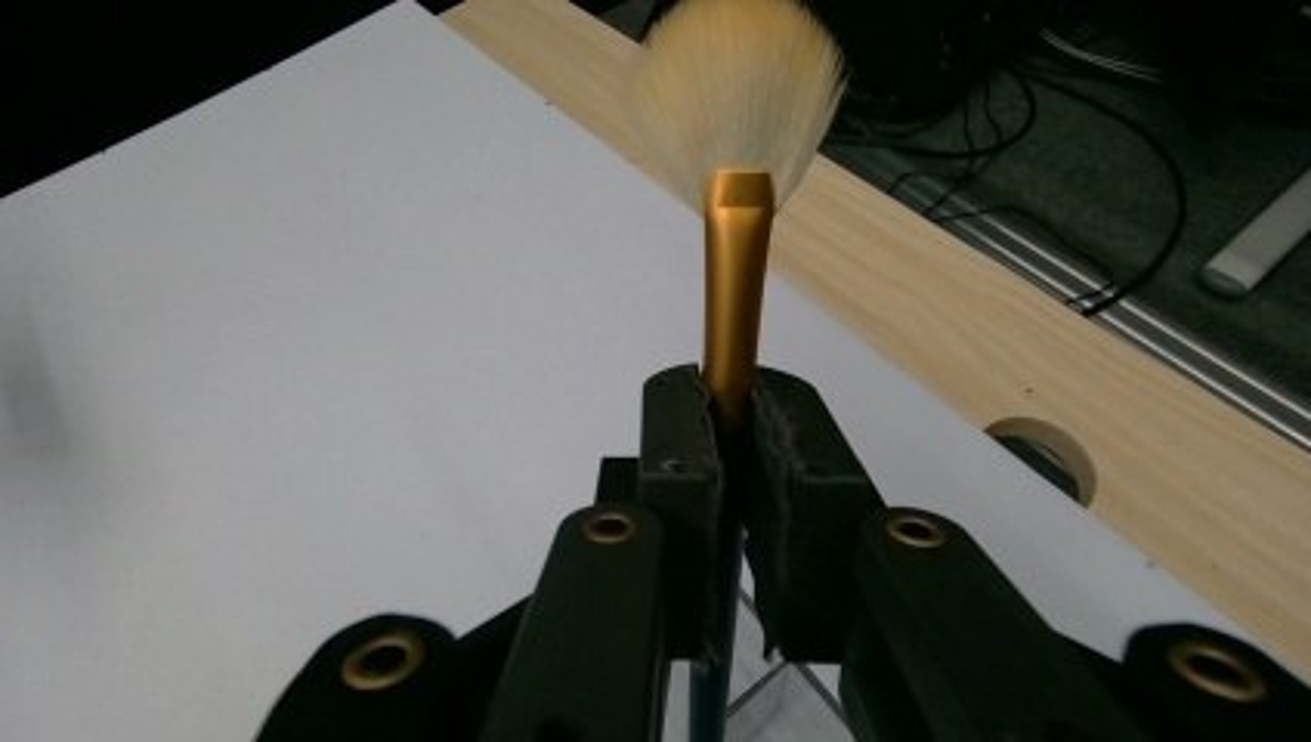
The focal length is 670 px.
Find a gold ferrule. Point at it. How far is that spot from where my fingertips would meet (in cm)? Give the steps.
Where the fingertips would meet: pixel (707, 410), depth ≈ 11.2 cm
Gold ferrule: pixel (740, 193), depth ≈ 8.6 cm
Ahead = object depth − fingertip depth = 8.6 − 11.2 = -2.6 cm
Right of the fingertips ≈ 0.2 cm
Down from the fingertips ≈ -2.9 cm
Distance = √(ahead² + right² + down²) = √((-2.6)² + 0.2² + (-2.9)²) = 3.9 cm
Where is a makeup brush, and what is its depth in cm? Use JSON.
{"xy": [734, 85], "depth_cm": 8.7}
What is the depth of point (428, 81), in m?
0.47
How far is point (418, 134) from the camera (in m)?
0.44
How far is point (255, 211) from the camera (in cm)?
42.0
